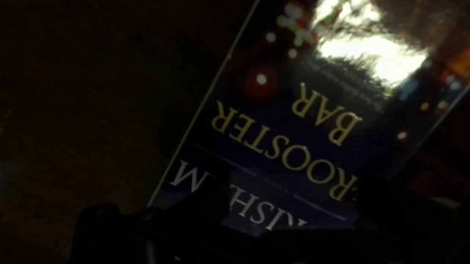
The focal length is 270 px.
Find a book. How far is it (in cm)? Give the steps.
Location: (340, 83)
Edge pixels: (222, 63), (406, 160)
Size in the image = √((406 - 222)² + (160 - 63)²) = 208 px
True size ≈ 10.1 cm
Depth = focal length × true size / size in the image = 270 × 10.1 / 208 = 13.1 cm
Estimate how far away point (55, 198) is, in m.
0.170
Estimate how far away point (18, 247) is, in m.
0.183
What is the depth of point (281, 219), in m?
0.141
